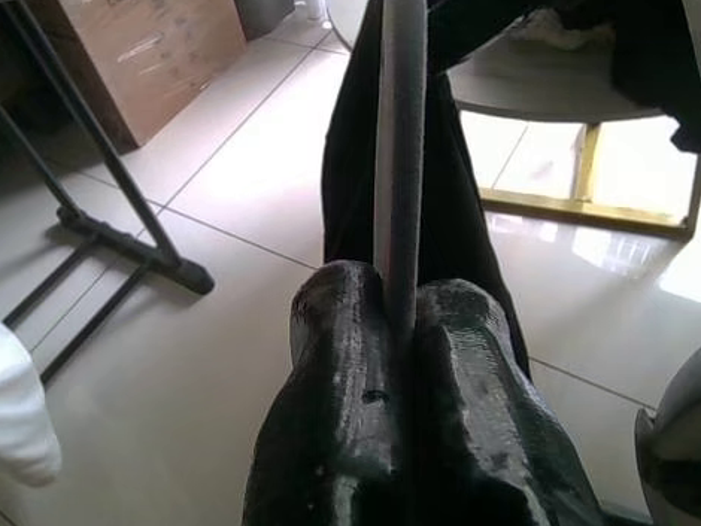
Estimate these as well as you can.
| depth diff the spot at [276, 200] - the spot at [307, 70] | -211 millimeters |
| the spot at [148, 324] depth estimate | 943 millimeters |
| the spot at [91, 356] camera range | 924 millimeters |
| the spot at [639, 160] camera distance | 1066 millimeters |
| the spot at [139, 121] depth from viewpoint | 1132 millimeters |
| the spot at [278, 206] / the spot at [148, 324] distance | 292 millimeters |
